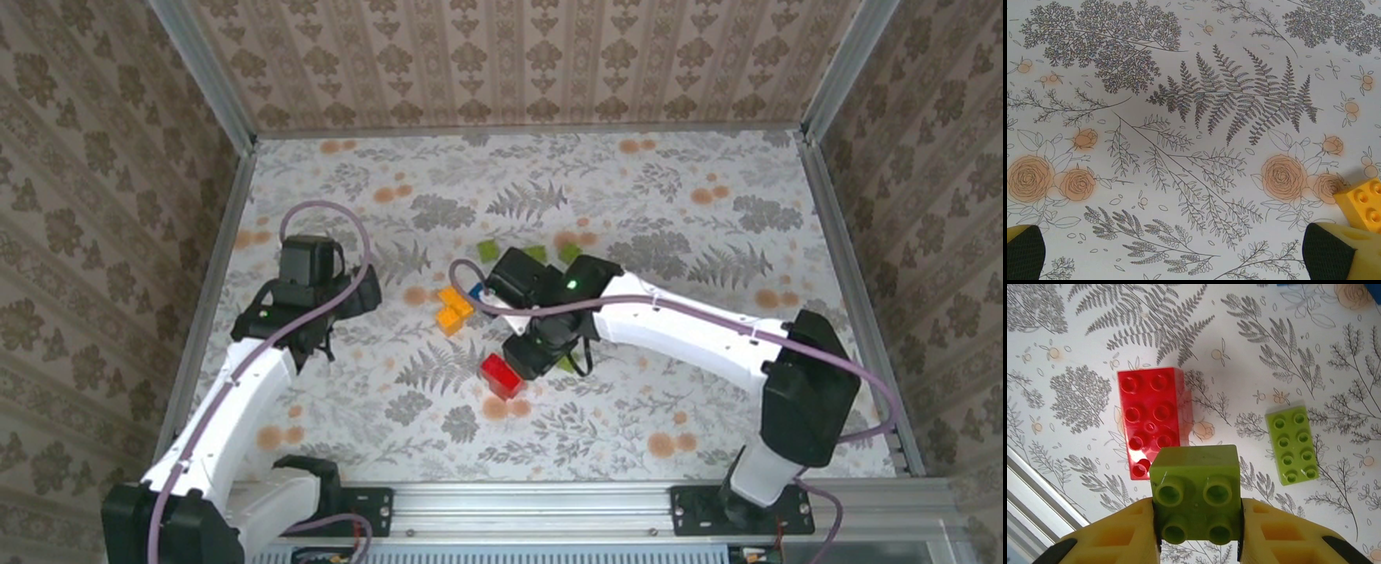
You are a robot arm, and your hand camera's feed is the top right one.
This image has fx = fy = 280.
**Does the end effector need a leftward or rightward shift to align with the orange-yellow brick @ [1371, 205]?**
right

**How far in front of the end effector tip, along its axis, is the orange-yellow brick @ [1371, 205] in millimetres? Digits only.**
104

